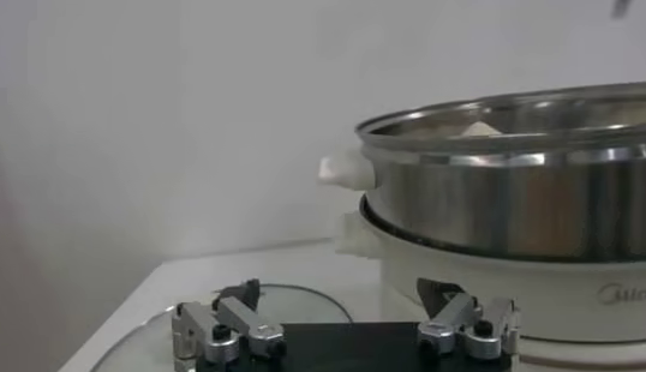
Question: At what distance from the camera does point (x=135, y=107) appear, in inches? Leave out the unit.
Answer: 25.5

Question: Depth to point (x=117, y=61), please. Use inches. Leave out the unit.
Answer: 24.8

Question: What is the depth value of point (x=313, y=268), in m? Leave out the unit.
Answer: 0.596

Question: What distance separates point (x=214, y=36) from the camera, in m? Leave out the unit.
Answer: 0.616

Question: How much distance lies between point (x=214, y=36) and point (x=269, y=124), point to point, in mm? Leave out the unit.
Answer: 159

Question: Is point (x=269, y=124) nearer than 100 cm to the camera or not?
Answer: yes

